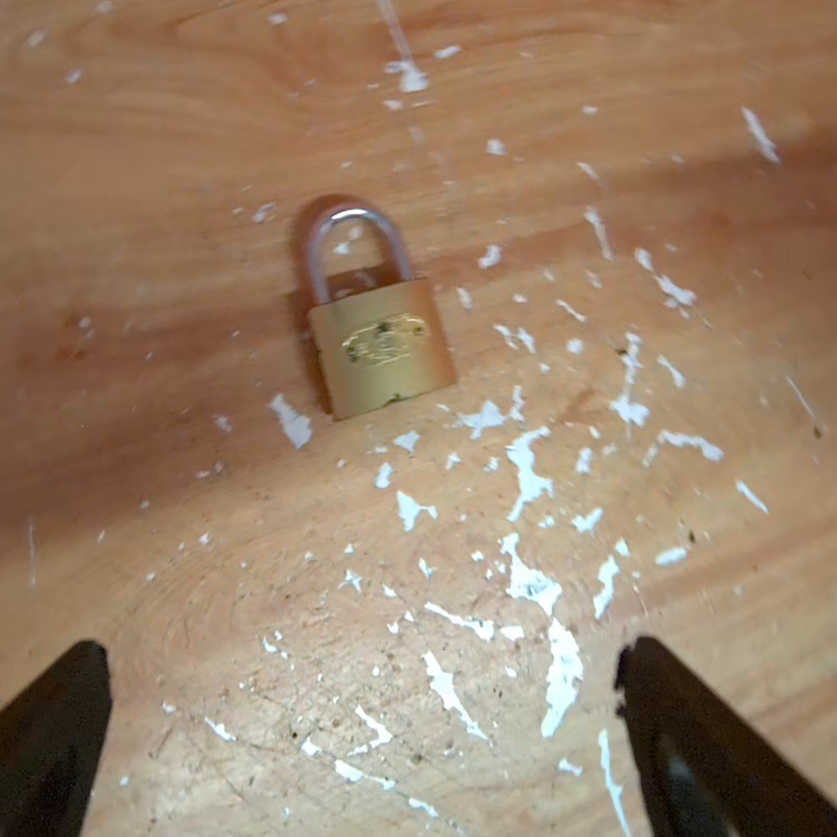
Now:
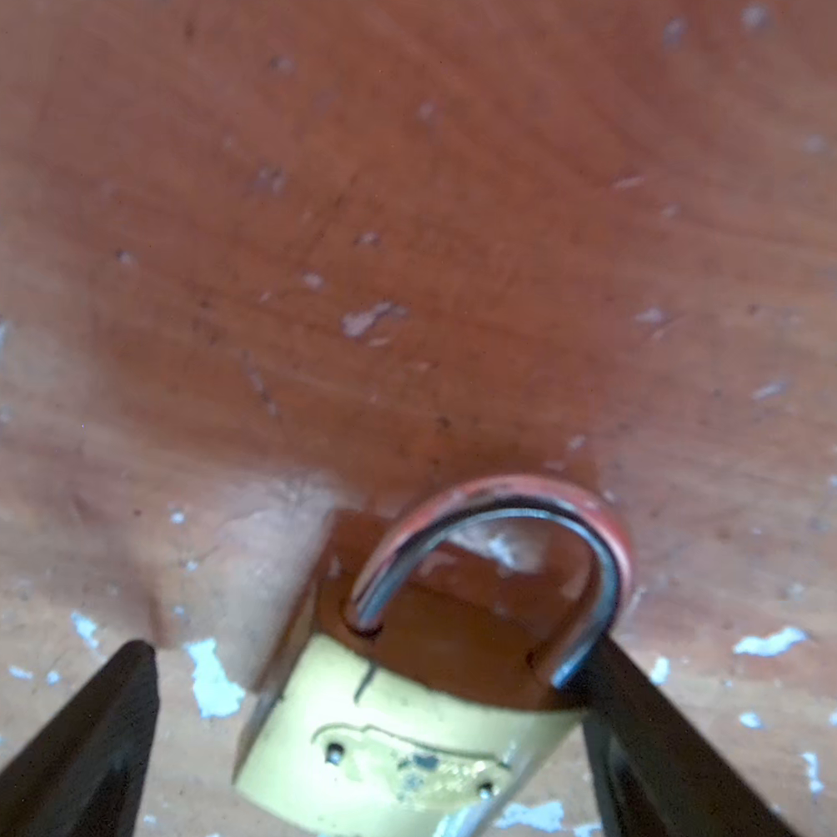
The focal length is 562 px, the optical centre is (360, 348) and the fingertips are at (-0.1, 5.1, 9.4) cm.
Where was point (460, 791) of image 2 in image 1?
[411, 335]
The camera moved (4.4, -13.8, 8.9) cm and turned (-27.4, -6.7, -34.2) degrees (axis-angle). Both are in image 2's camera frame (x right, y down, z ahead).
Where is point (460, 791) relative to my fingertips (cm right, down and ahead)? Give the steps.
Same point in image 1: (411, 335)
Lens distortion: small
With the camera's turn undone = (411, 335) rotated by (27.4, 6.7, 34.2) degrees = (570, 115)
Disparity in y = 115 − 791 = -676 px
Pixels from centre = 115 − 348 = -233 px
Depth = (focal length × move down − pixels from centre × move ahead) / disparity = (562 × (-13.8) − (-233) × 8.9) / (-676) = (-7755.6 − (-2073.7)) / (-676) = -5681.9 / (-676) = 8.4 cm
Right of the camera ≈ 1.5 cm
Down from the camera ≈ 6.2 cm
Offset = (right, down, depth) − fingertips = (1.5, 6.2, 8.4) − (-0.1, 5.1, 9.4) = (1.6, 1.1, -1.0) cm
Is that point where the fingertips would close? yes
